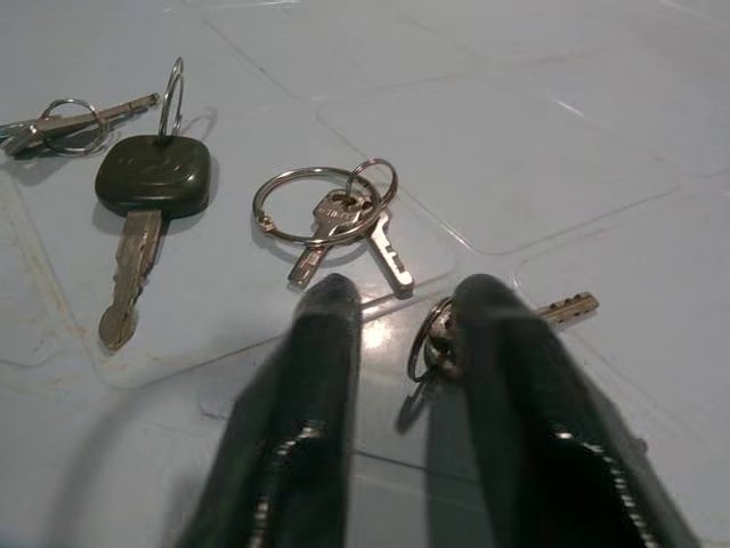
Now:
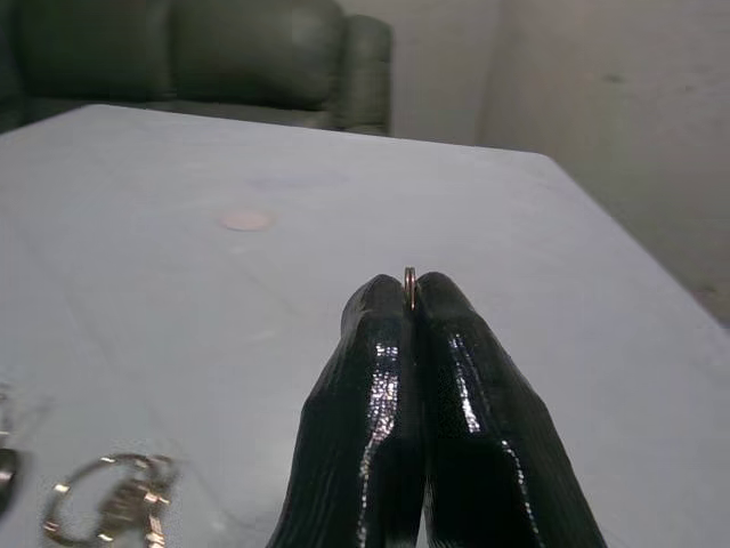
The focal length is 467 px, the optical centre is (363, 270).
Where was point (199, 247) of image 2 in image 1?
out of view
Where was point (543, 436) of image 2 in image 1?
on the gripper
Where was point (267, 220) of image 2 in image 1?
out of view
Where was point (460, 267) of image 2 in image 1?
[688, 45]
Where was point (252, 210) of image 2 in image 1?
out of view
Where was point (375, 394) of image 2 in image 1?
moved
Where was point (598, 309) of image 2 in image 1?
out of view
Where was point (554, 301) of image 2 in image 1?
out of view
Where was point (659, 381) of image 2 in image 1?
out of view
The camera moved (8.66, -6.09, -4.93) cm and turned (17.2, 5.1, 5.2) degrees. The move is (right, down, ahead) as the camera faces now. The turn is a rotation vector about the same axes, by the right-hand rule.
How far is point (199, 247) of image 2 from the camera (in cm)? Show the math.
Same point in image 1: out of view, so can't triangulate
Depth by eye ≈ 38.3 cm
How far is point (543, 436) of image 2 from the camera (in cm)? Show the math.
Same point in image 1: it moves with the camera, so can't triangulate
Depth by eye ≈ 6.1 cm
